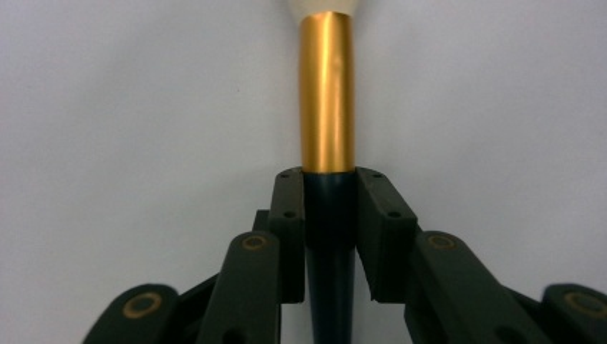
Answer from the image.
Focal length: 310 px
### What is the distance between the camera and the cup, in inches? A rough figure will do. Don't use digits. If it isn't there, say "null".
null

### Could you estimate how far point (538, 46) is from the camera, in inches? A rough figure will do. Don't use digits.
Four inches.

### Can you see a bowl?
No.

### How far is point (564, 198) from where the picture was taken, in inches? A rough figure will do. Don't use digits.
Five inches.

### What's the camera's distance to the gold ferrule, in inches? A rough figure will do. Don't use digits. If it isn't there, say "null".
Three inches.

